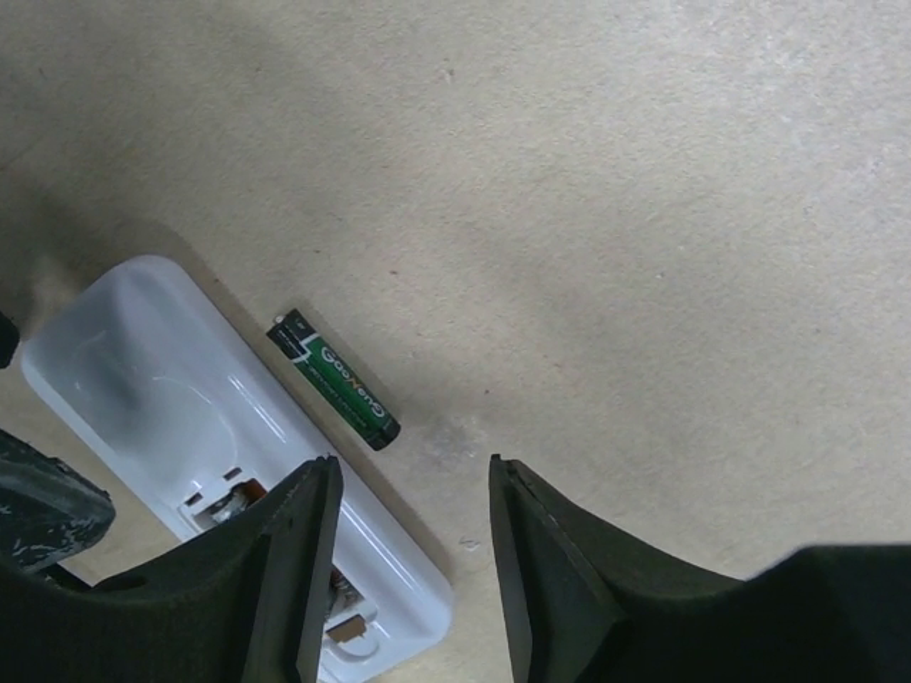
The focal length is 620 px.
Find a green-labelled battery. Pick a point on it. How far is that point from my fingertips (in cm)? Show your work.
Where the fingertips would meet: pixel (413, 459), depth ≈ 14.8 cm
Green-labelled battery: pixel (295, 335), depth ≈ 15.6 cm
Forward = object depth − fingertip depth = 15.6 − 14.8 = 0.8 cm
Right of the fingertips ≈ -3.0 cm
Down from the fingertips ≈ -3.0 cm
Distance = √(forward² + right² + down²) = √(0.8² + (-3.0)² + (-3.0)²) = 4.3 cm
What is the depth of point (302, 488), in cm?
11.2
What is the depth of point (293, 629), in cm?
8.7
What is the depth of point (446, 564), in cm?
18.5
